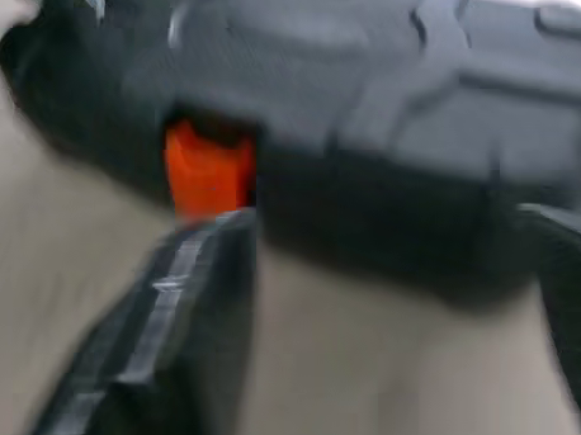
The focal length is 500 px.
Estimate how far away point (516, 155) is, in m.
0.143
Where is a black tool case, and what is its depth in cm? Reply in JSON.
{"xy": [409, 112], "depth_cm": 15.4}
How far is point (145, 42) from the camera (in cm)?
18.7
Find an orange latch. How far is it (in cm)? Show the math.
Location: (212, 175)
Edges: (166, 169), (254, 169)
Apparent size = 254 - 166 = 88 px
True size ~ 2.9 cm
Depth = focal length * true size / apparent size = 500 * 2.9 / 88 = 16.5 cm
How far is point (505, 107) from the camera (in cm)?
15.7
